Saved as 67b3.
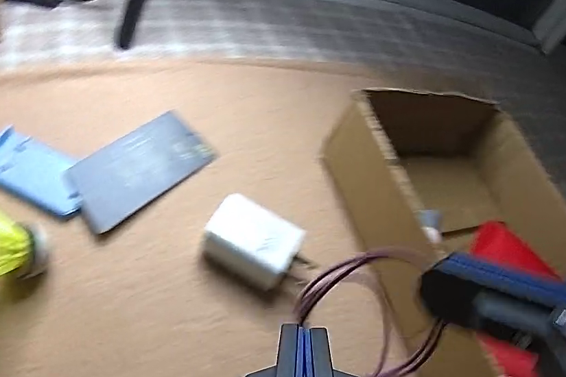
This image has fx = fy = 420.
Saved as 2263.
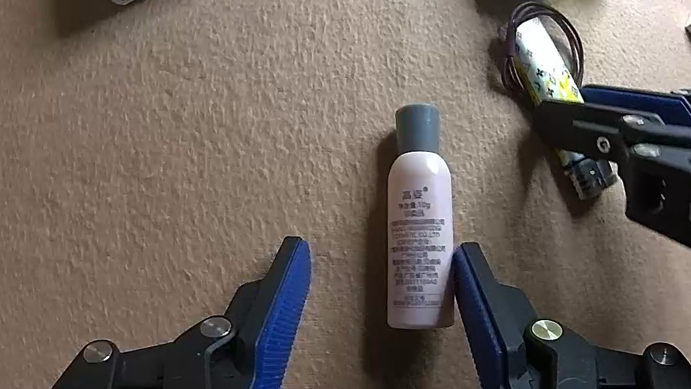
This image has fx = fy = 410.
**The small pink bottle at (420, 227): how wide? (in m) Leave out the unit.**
0.020

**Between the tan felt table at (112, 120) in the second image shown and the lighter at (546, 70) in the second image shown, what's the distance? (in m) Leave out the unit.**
0.165

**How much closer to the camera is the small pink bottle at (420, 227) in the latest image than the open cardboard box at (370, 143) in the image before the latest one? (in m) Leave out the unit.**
0.129

